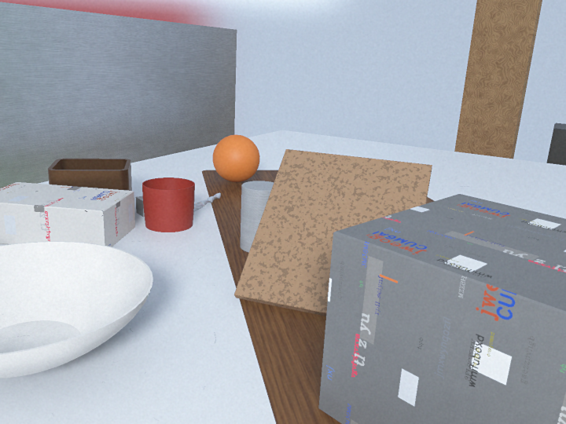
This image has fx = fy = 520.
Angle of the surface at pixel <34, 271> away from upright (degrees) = 46
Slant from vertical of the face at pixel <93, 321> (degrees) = 58
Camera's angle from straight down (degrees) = 73
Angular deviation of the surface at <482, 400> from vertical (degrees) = 0
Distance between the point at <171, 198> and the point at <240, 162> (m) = 0.203
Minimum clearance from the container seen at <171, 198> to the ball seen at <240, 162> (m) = 0.150
